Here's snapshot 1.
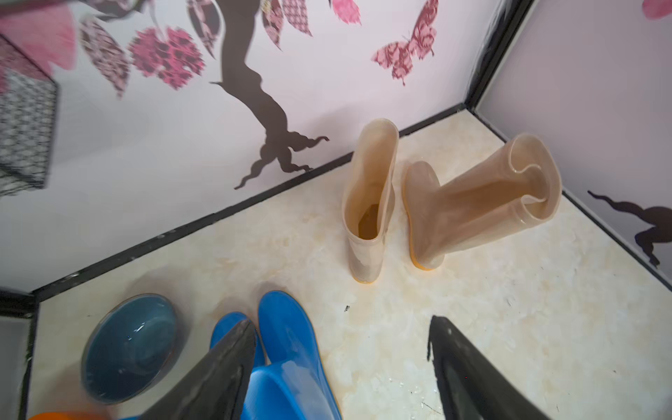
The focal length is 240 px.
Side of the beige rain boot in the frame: right.
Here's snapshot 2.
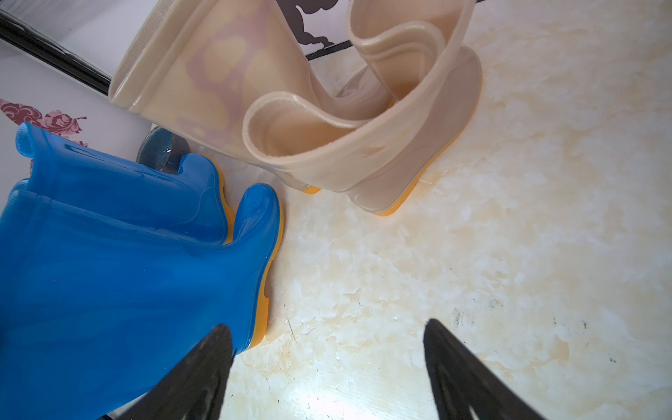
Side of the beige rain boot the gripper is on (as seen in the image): right
